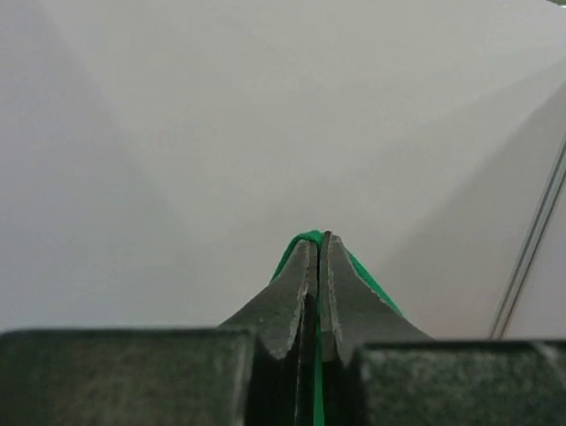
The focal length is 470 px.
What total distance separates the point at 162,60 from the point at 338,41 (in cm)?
28.4

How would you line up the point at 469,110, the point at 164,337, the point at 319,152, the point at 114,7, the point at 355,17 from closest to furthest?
the point at 164,337, the point at 114,7, the point at 355,17, the point at 319,152, the point at 469,110

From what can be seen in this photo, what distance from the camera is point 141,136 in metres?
0.74

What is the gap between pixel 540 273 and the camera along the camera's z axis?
1.05 meters

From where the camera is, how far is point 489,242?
1.04m

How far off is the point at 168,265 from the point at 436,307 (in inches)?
24.03

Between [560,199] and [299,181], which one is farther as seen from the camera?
[560,199]

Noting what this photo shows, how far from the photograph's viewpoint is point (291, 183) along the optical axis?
84.3cm

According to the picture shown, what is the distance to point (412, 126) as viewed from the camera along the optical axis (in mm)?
870

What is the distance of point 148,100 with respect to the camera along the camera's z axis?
2.366 ft

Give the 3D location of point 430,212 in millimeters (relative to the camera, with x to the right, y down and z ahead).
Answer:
(307, -1, 959)

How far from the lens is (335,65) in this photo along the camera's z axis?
78.2 cm

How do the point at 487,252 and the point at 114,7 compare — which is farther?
the point at 487,252

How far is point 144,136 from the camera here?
0.74 m

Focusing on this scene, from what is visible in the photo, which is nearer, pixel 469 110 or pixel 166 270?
pixel 166 270

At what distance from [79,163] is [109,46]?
179 mm

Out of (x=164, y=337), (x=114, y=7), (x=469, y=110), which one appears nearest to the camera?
(x=164, y=337)

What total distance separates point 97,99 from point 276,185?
0.32 meters

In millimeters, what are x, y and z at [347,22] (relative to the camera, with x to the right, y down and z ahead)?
(107, -316, 759)

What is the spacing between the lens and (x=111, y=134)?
725 millimetres

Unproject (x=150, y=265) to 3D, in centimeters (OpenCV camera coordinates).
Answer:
(-22.2, 8.8, 82.4)

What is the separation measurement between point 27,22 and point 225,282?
1.665 ft

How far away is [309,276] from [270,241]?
0.77 meters
